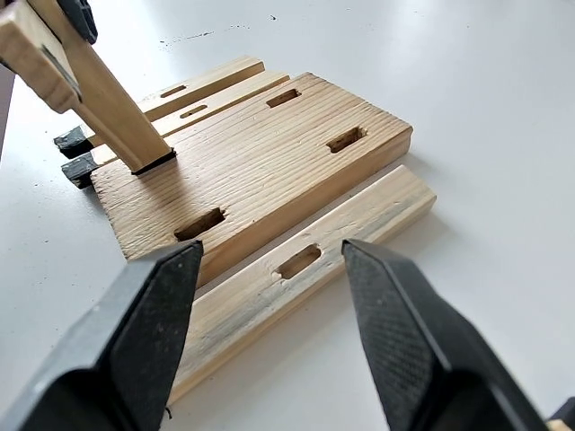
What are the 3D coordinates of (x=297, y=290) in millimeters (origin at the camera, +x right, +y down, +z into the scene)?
(8, 31, 141)

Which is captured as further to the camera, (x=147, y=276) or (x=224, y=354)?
(x=224, y=354)

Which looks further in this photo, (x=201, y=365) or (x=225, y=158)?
(x=225, y=158)

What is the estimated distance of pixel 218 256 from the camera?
16.0cm

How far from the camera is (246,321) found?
13.4cm

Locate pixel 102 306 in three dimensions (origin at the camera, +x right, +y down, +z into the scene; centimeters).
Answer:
(-3.9, 1.6, 6.0)

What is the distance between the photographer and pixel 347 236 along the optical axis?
15.5 centimetres

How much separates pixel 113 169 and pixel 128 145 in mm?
35

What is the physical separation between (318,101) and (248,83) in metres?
0.081

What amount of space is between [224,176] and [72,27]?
10.9 cm

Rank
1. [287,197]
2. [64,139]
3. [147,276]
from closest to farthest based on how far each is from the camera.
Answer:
[147,276]
[287,197]
[64,139]

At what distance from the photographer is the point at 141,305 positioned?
61mm

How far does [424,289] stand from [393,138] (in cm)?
15.8

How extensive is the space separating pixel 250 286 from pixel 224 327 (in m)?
0.023

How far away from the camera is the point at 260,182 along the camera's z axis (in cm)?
18.1

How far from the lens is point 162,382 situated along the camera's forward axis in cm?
7.0

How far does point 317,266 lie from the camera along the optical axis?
0.148 metres

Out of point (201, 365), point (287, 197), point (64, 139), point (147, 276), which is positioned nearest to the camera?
point (147, 276)

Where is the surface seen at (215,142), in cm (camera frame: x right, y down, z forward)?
(-5.3, -7.0, 21.4)

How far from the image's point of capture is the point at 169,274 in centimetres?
7.5

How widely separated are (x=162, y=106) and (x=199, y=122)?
55 millimetres

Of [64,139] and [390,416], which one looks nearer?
[390,416]

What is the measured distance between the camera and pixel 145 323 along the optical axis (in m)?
0.063
